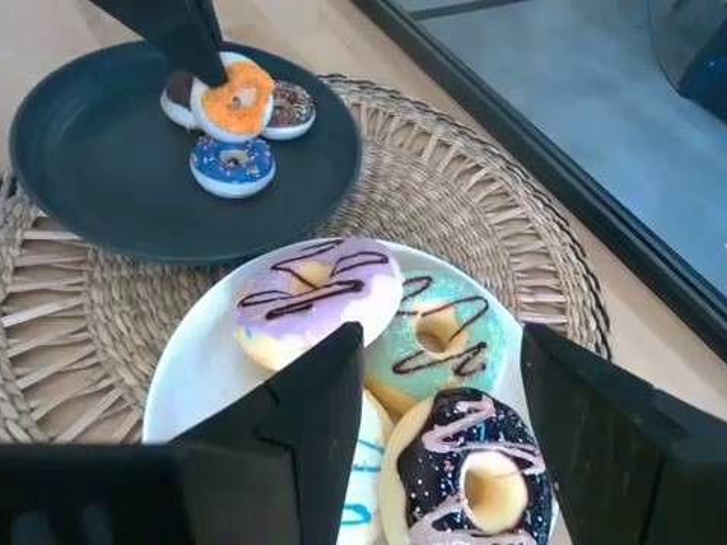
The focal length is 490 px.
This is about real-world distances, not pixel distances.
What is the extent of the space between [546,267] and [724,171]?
7.496 ft

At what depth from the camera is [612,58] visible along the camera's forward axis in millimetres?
2388

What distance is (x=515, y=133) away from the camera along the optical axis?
1.304ft

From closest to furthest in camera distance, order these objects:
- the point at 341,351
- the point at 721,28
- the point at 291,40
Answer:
1. the point at 341,351
2. the point at 291,40
3. the point at 721,28

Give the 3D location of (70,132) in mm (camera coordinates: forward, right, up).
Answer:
(304, -173, 83)

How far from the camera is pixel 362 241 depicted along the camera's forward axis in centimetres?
24.9

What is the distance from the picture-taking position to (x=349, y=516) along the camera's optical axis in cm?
19.1

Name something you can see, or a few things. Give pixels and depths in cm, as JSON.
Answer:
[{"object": "pink-striped donut", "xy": [314, 295], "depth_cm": 21.6}]

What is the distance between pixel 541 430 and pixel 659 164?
227.8 cm

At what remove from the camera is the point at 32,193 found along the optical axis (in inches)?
10.09

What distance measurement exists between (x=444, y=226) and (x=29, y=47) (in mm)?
316

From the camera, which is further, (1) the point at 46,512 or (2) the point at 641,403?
(2) the point at 641,403

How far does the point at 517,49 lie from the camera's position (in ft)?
7.413

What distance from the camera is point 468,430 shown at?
0.195m

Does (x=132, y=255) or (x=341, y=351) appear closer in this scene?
(x=341, y=351)

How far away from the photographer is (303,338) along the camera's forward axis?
0.205 metres

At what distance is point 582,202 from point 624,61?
2.549 metres

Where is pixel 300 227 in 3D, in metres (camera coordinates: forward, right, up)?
(0.288, -0.035, 0.026)
